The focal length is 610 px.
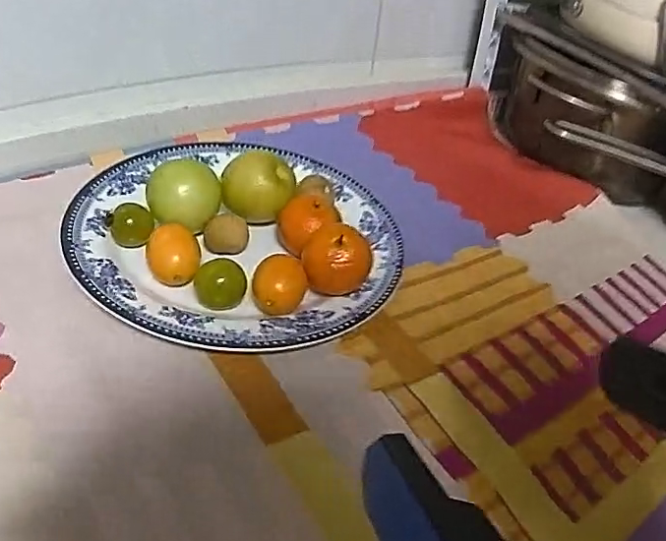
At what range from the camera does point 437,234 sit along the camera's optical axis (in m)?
0.443

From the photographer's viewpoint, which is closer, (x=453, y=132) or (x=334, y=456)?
(x=334, y=456)

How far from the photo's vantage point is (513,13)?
0.545m

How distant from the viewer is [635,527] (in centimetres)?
27.1

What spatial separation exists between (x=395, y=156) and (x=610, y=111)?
0.204m

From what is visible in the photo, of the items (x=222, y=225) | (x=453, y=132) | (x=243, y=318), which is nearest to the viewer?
(x=243, y=318)

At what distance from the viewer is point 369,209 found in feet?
1.416

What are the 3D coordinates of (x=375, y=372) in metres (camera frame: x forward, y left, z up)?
(0.325, -0.024, -0.054)

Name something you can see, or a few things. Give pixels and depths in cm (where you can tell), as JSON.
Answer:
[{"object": "fruits", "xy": [233, 233], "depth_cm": 37.0}, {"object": "blue-rimmed plate", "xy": [386, 243]}]

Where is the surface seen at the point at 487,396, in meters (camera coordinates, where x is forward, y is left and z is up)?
(0.326, -0.089, -0.068)

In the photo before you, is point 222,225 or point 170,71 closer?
point 222,225

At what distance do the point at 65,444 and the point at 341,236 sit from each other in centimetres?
18.8

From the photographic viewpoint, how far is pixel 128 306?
1.026ft

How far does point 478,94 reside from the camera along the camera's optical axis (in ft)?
1.947

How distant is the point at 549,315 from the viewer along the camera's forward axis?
0.393 m

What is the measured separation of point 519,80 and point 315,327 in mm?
368

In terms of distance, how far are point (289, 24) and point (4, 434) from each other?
38.8 centimetres

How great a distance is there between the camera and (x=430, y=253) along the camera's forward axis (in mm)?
422
